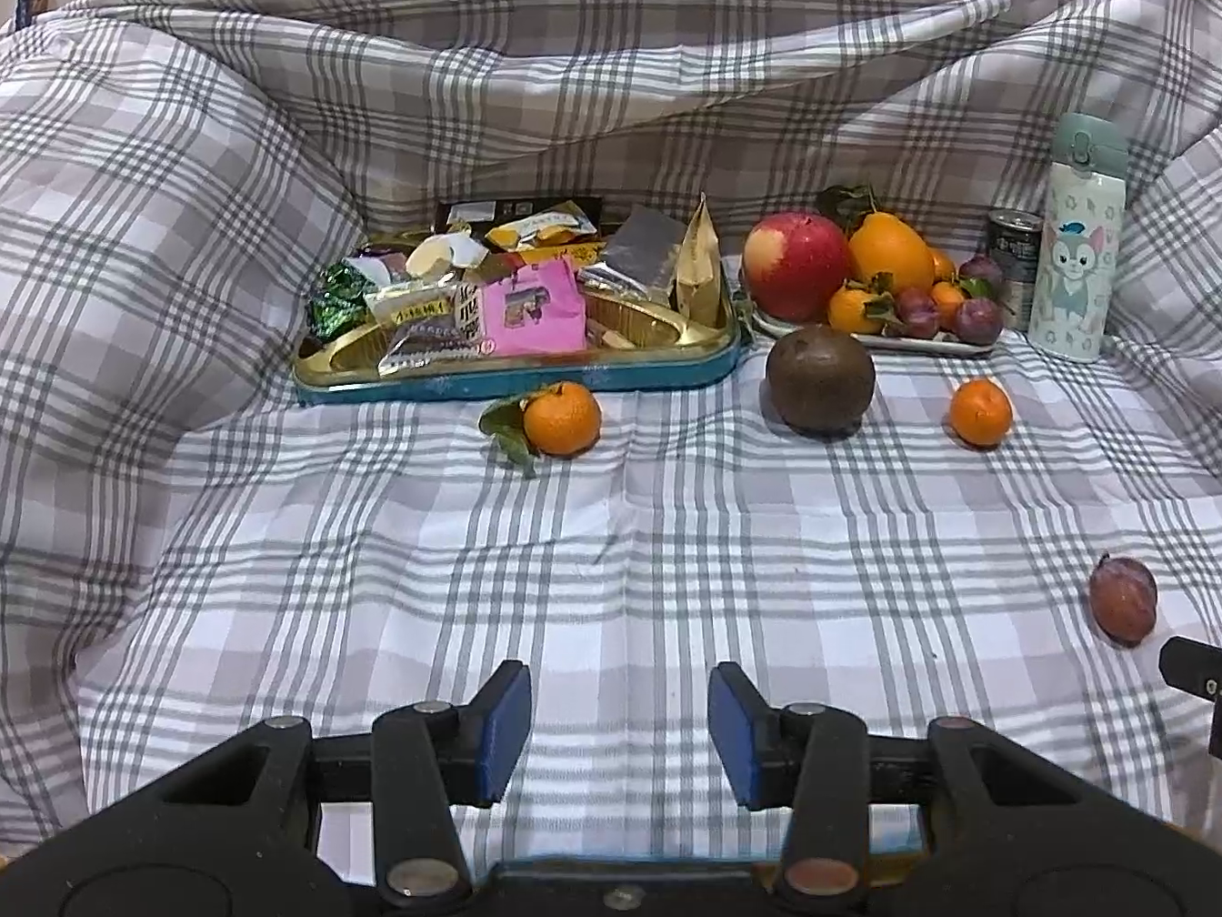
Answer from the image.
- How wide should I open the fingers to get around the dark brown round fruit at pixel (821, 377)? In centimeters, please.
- Something like 6.3 cm.
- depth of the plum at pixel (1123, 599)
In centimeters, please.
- Approximately 26.1 cm.
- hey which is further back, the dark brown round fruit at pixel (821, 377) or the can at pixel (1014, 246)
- It would be the can.
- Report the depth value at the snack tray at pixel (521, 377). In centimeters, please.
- About 41.1 cm from the camera.
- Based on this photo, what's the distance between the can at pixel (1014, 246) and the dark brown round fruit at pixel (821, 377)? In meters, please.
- ~0.266 m
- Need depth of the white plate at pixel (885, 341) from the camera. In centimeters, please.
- It's about 43.4 cm away.
